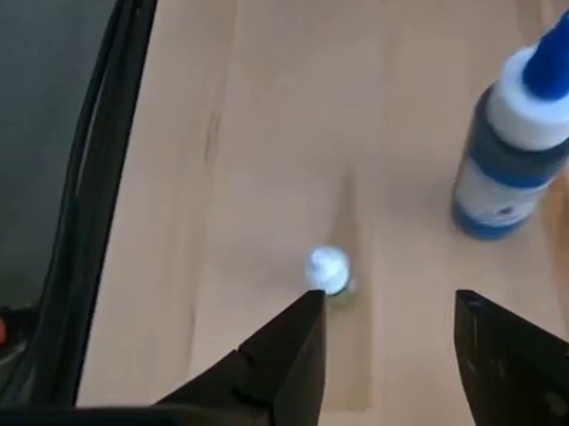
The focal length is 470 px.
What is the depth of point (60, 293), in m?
0.222
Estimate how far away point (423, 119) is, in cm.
24.2
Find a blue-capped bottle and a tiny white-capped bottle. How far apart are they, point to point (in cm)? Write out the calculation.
Blue-capped bottle: at (522, 130), depth: about 13.7 cm
Tiny white-capped bottle: at (330, 272), depth: about 17.6 cm
Gap in the image plane: about 7.4 cm
Depth gap = 17.6 - 13.7 = 3.9 cm
Straight-line distance = sqrt(gap in the image plane^2 + depth gap^2) = sqrt(7.4^2 + 3.9^2) = 8.4 cm
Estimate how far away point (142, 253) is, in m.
0.231
